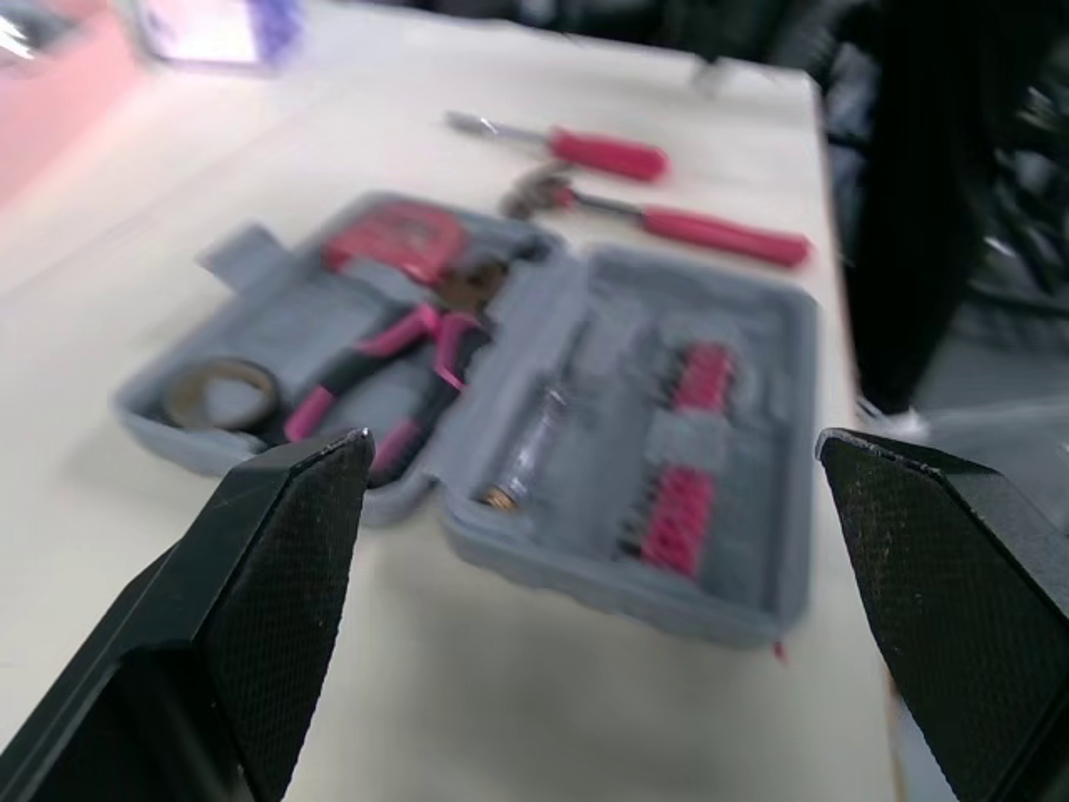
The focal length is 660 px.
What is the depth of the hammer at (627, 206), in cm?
40.1
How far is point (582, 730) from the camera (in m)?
0.178
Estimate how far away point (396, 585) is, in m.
0.207
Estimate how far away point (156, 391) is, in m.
0.252
